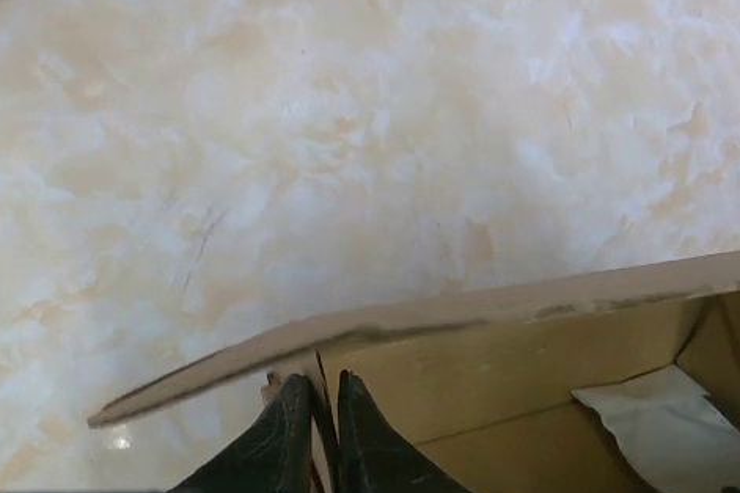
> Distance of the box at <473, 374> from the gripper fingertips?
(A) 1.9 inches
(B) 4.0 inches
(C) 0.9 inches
B
